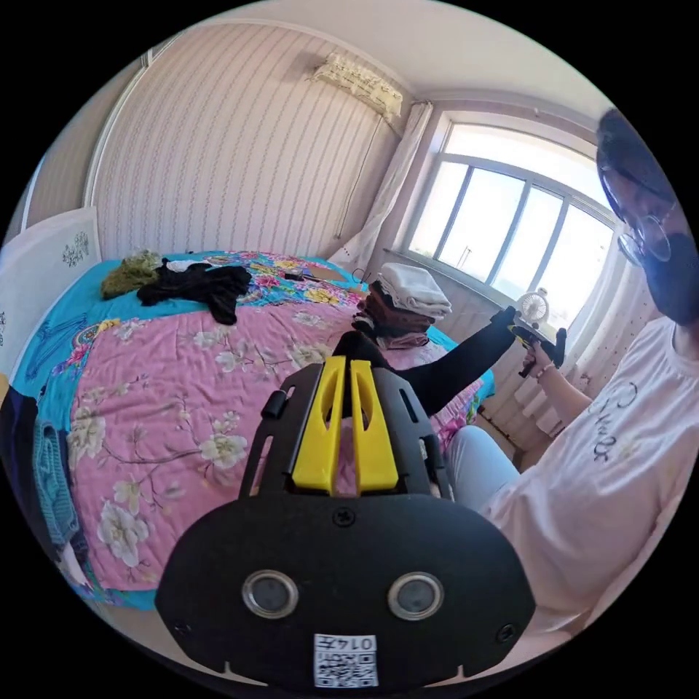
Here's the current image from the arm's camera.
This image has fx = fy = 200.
- Is the spot at (238, 217) or is the spot at (482, 413) the farther one from the camera?
- My answer is the spot at (482, 413).
- Looking at this photo, is the spot at (294, 192) or the spot at (328, 251) farther from where the picture was taken?
- The spot at (328, 251) is the more distant one.
- What's the 3D distance the spot at (238, 217) to the spot at (482, 413)?
- Straight line: 2.83 metres.
- How long would a straight line from the spot at (294, 192) to the spot at (328, 251) be?
- Approximately 0.78 metres.
- how much farther is the spot at (379, 336) compared to the spot at (186, 458)
- 0.62 metres behind.
- Range to the spot at (481, 467)?
- It's 0.48 metres away.
- Length of the straight line joining the spot at (481, 467) and the spot at (186, 458)?
- Straight line: 0.73 metres.
